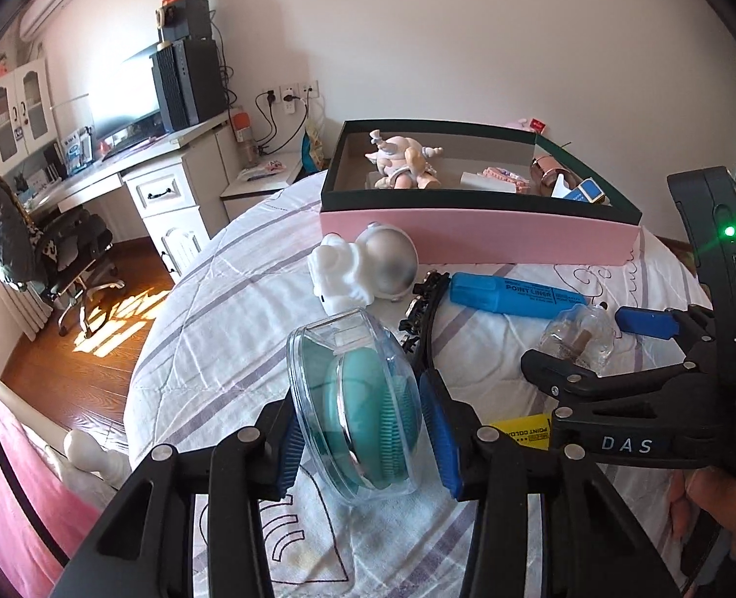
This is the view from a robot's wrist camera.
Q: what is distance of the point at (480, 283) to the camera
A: Around 18 cm.
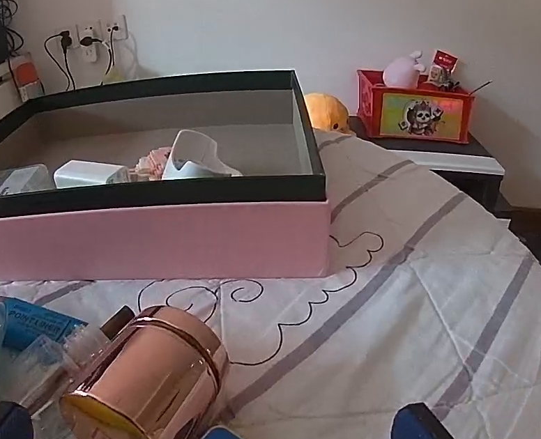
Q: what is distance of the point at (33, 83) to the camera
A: Around 123 cm.
